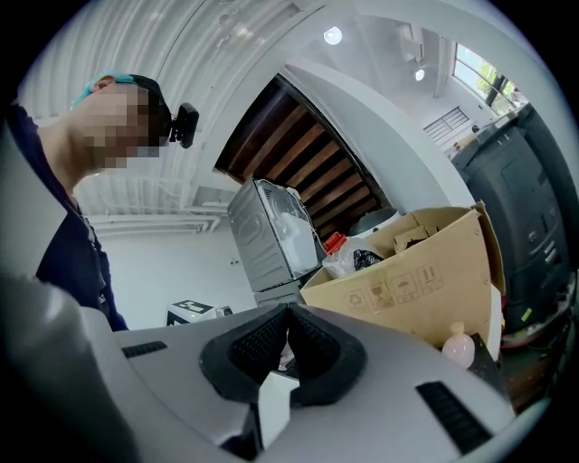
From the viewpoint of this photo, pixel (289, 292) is 0.81 m away.
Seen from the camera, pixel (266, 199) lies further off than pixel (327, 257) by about 0.32 m.
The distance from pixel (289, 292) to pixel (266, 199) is 0.66 m.
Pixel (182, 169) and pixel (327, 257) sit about 2.01 m from each other.
